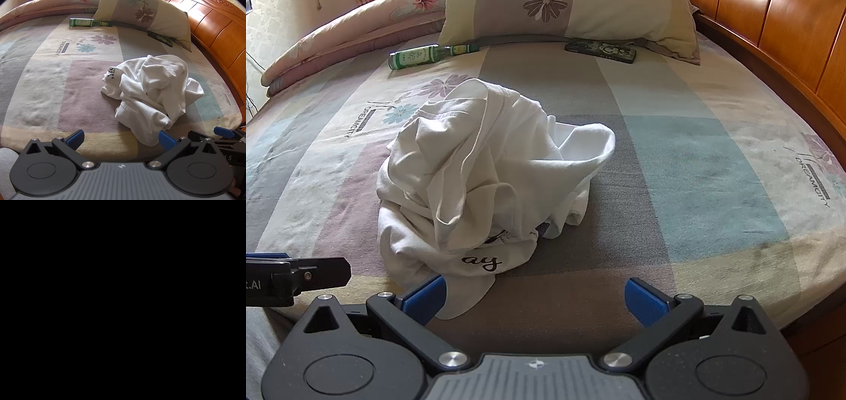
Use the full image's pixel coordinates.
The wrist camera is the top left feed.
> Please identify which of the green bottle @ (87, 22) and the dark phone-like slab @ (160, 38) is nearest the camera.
The green bottle.
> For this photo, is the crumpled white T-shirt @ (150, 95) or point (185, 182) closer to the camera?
Point (185, 182).
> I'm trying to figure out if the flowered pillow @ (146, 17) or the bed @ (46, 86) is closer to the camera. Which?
The bed.
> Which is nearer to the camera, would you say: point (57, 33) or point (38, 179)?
Point (38, 179).
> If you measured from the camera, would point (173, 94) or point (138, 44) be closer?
Point (173, 94).
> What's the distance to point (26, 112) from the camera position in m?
0.201 metres.
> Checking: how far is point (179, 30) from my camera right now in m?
0.572 metres.
